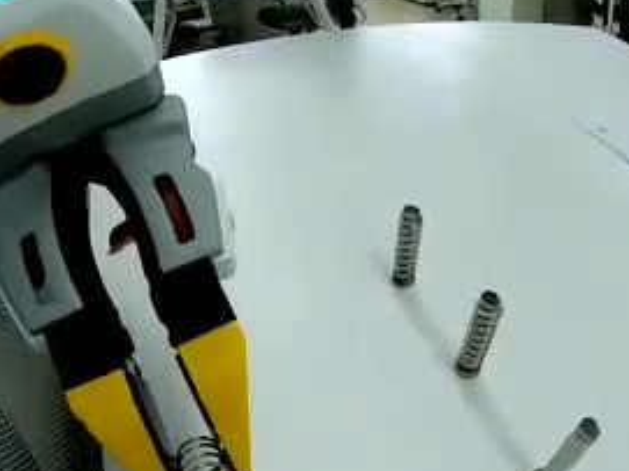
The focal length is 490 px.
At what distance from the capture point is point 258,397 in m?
0.26

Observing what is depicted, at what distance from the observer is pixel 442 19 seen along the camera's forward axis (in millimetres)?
3934

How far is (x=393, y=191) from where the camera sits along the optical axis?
0.42 meters

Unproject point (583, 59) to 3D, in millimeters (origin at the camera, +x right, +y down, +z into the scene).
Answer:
(523, -346, 794)

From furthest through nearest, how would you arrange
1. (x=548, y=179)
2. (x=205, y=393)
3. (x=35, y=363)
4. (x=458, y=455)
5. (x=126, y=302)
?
(x=548, y=179) → (x=126, y=302) → (x=35, y=363) → (x=458, y=455) → (x=205, y=393)

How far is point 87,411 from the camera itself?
0.13 metres

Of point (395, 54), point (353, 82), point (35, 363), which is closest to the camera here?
point (35, 363)

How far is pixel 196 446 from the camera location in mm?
139

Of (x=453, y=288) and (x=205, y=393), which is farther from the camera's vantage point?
(x=453, y=288)

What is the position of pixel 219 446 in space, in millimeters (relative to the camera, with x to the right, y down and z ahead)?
(-28, 65, 140)

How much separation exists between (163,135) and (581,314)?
29.5cm

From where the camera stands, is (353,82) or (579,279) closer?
(579,279)

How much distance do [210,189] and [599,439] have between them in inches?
9.87

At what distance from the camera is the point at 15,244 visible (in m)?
0.14

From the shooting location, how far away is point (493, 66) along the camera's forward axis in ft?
2.32

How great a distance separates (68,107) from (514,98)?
59.7cm

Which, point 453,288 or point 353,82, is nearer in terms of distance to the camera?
point 453,288

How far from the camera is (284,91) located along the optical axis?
24.06 inches

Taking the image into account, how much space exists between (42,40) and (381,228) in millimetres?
303

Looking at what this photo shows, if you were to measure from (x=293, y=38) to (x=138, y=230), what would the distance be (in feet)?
2.47

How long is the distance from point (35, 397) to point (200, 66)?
60.1 cm

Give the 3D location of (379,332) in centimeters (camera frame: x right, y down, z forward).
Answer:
(4.1, 5.9, 29.9)

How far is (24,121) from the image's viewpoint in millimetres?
129
